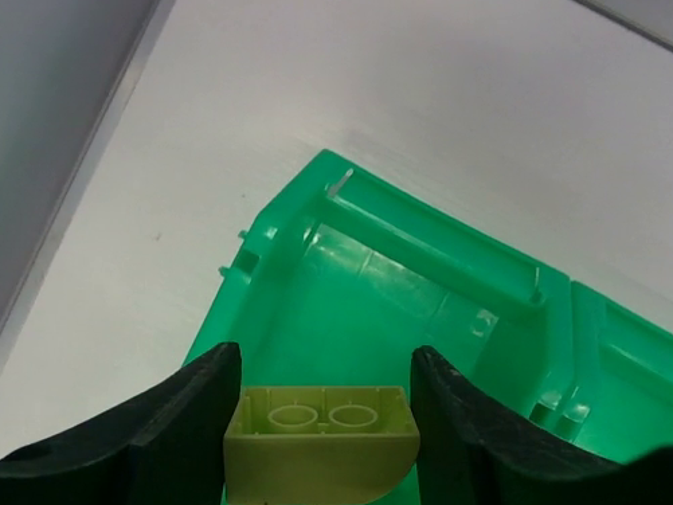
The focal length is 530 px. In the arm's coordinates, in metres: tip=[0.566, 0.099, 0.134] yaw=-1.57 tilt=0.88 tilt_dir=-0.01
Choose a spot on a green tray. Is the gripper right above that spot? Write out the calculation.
Green tray: pixel (348, 276)
Going straight down, the gripper lands at: (327, 331)
Offset right in the picture ≈ 0.010 m
Offset up in the picture ≈ 0.026 m
Picture right, in the arm's axes = (cos(yaw), sin(yaw)) = (cos(-1.57), sin(-1.57)) = (0.001, -1.000)
Picture up, in the arm's axes = (-sin(yaw), cos(yaw)) = (1.000, 0.001)
Move = offset right × picture right + offset up × picture up = 0.010 × (0.001, -1.000) + 0.026 × (1.000, 0.001) = (0.026, -0.010) m
Target = tip + move = (0.566, 0.099) + (0.026, -0.010) = (0.592, 0.089) m
Length of the move = √(0.026² + (-0.010)²) = 0.028 m
Lined up (within 0.02 m)? 0.028 ≥ 0.02, so no
